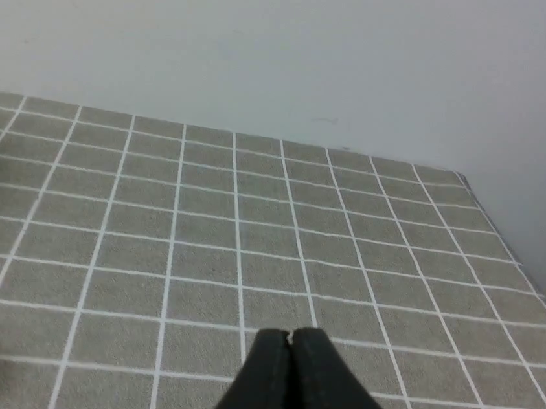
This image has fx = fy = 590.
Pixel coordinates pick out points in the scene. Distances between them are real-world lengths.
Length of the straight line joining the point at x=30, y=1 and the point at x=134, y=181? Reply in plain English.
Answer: Best guess: 18 cm.
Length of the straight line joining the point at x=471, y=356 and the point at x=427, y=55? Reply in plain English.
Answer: Best guess: 29 cm.
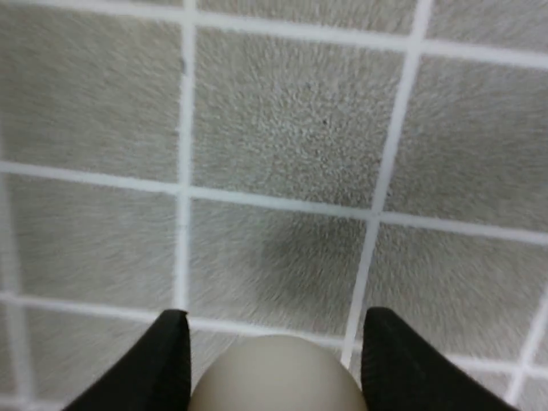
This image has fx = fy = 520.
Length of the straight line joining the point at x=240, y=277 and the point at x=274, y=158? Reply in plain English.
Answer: Best guess: 4 cm.
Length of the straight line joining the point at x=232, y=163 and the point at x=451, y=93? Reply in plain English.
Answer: Best guess: 5 cm.
